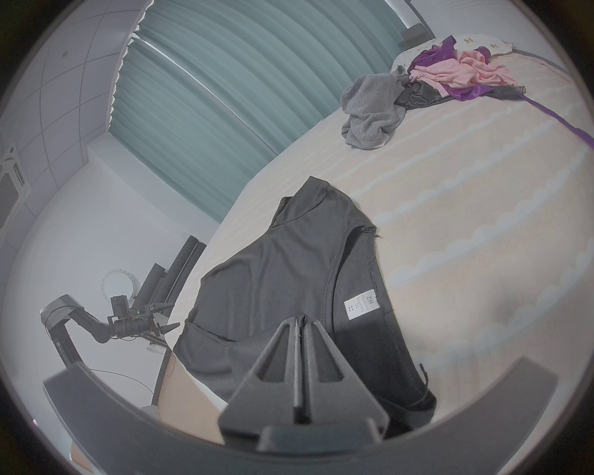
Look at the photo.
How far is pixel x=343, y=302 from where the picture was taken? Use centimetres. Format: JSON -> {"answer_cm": 15.2}
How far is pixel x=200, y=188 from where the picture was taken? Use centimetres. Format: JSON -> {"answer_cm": 210.6}
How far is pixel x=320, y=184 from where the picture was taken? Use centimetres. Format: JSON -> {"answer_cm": 30.3}
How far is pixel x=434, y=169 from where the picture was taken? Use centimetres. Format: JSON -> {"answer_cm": 15.8}
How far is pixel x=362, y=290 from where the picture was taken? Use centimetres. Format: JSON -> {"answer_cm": 14.7}
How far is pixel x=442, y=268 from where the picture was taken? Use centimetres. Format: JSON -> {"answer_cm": 10.5}
